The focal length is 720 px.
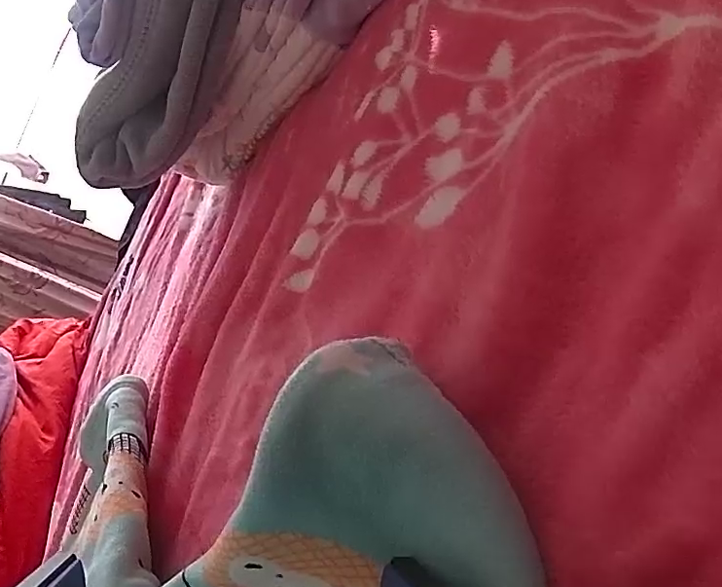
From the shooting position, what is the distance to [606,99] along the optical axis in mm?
159

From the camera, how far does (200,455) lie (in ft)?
0.983

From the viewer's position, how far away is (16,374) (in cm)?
91.0

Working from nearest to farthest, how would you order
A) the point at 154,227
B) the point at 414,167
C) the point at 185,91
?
the point at 414,167 → the point at 185,91 → the point at 154,227

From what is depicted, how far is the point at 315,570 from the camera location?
0.441 ft

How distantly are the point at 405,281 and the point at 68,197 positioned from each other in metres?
3.282

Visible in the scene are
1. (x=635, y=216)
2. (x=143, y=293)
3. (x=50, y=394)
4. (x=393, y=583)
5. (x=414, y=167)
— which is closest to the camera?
(x=393, y=583)

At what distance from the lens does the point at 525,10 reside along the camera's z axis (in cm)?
20.6

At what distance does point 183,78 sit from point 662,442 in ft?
1.112

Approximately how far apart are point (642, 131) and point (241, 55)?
0.910ft

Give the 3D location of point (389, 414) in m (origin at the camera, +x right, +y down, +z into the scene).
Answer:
(0.005, 0.022, 0.130)

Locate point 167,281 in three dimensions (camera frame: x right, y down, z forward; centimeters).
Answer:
(-15.1, -1.1, 55.8)

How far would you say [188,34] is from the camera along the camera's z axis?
359 mm

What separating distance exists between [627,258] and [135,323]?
554mm

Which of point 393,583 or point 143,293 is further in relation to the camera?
point 143,293

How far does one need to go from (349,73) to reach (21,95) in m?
3.295

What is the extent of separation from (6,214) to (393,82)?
2.091 m

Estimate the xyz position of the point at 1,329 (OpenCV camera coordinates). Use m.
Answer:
(-1.094, 0.090, 2.025)

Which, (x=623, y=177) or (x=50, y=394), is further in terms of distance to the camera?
(x=50, y=394)

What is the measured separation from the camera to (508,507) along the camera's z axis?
0.119 meters

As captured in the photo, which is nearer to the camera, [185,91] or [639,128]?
[639,128]

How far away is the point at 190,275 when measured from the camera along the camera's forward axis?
0.447 m

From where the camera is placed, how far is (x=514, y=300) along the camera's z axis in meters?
0.163
